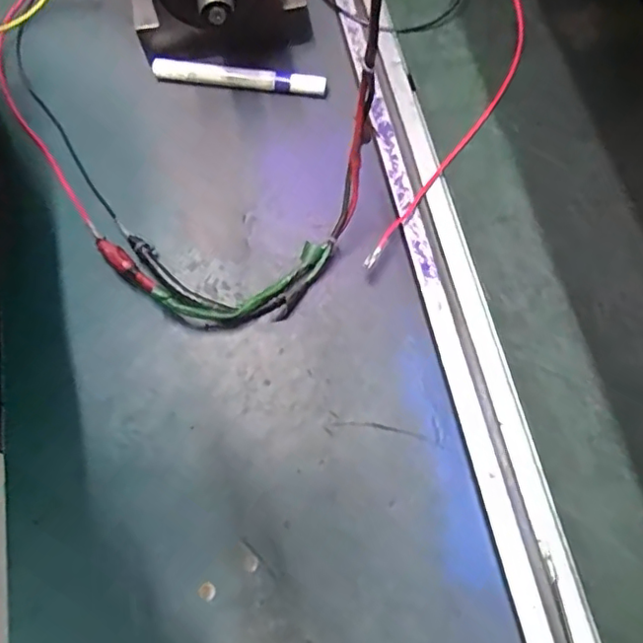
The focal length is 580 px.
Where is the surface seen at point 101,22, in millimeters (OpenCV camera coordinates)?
(-201, -273, 532)

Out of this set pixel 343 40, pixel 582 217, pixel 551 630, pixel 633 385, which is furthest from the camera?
pixel 343 40

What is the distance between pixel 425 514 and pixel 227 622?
137 millimetres

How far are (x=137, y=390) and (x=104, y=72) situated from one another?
0.29m

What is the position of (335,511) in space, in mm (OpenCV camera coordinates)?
(9, 121, 371)

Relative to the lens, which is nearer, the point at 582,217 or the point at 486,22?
the point at 582,217

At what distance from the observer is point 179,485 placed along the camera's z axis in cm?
37.8

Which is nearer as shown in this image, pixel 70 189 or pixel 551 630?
pixel 551 630

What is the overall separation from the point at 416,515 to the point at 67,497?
22.1 cm

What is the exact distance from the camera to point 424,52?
0.50m

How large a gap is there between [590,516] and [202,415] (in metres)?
0.26

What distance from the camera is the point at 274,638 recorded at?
1.128ft

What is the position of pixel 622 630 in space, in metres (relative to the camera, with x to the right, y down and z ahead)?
(0.177, 0.181, 0.341)

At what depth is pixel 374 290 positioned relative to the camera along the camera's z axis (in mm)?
420

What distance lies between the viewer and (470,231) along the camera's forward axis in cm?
43.8

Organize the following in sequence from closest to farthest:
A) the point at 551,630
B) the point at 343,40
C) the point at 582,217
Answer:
the point at 551,630 < the point at 582,217 < the point at 343,40

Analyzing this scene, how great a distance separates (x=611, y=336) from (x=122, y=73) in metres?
0.45

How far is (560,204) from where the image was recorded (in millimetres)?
444

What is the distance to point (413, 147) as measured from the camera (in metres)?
0.47

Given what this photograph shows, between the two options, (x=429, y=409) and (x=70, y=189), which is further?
(x=70, y=189)

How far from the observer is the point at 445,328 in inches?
16.19

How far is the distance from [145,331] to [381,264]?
0.582ft

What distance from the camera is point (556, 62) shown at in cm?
50.3
